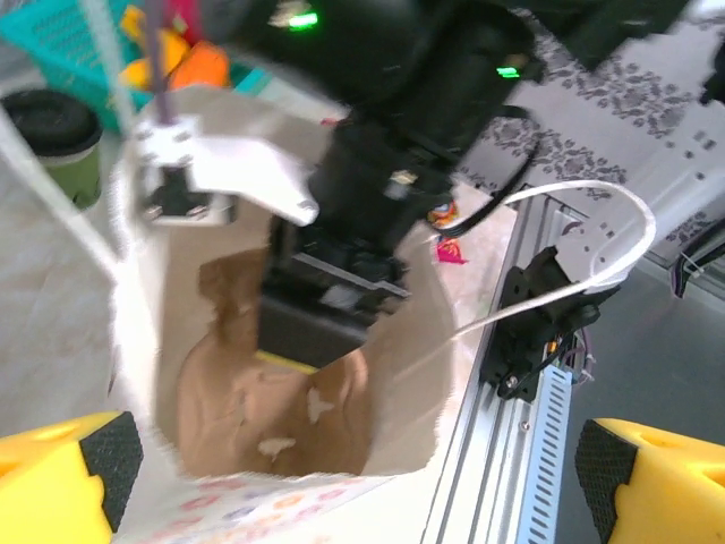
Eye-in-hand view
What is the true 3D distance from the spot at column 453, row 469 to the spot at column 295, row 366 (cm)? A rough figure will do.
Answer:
30 centimetres
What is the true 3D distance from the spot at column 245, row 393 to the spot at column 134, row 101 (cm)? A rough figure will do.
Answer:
38 centimetres
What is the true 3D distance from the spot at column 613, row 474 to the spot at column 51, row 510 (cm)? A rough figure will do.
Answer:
10 centimetres
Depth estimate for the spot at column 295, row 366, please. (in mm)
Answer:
235 millimetres
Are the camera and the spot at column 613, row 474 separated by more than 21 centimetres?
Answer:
No
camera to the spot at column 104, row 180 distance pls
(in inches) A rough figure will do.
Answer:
21 inches
